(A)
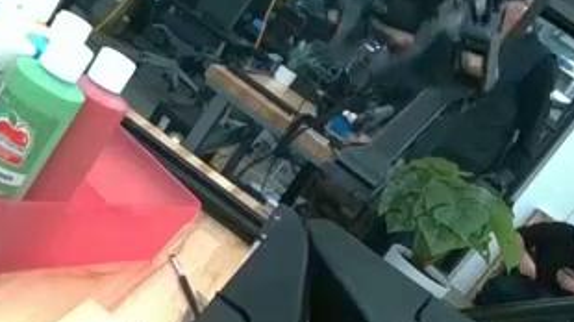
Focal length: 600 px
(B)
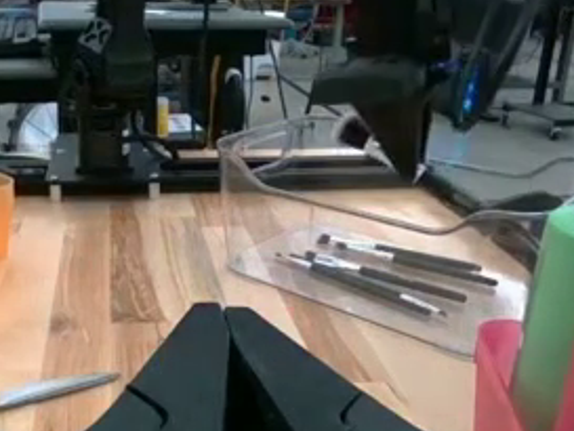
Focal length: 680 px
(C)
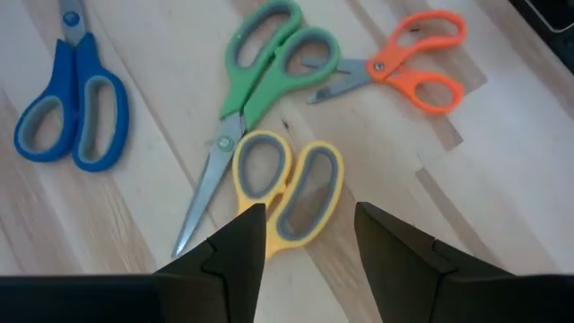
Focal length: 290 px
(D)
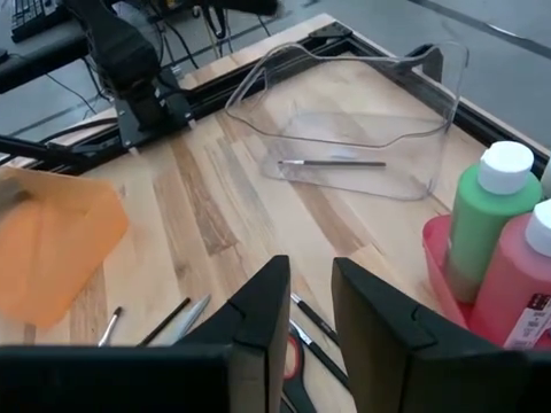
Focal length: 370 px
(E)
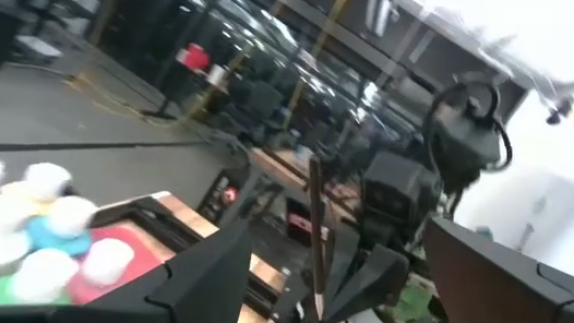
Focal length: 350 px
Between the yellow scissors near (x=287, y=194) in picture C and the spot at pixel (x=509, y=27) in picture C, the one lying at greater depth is the spot at pixel (x=509, y=27) in picture C.
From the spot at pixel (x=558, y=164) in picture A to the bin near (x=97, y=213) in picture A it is 457 centimetres.
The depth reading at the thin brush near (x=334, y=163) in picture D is 49 centimetres.
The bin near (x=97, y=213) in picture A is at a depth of 45 centimetres.
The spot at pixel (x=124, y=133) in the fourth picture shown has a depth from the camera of 63 centimetres.
